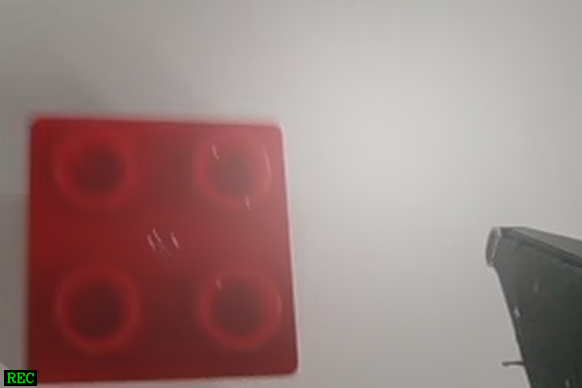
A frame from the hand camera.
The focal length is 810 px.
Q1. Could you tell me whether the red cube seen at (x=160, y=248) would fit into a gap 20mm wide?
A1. No

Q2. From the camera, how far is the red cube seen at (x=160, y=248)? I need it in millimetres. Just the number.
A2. 99

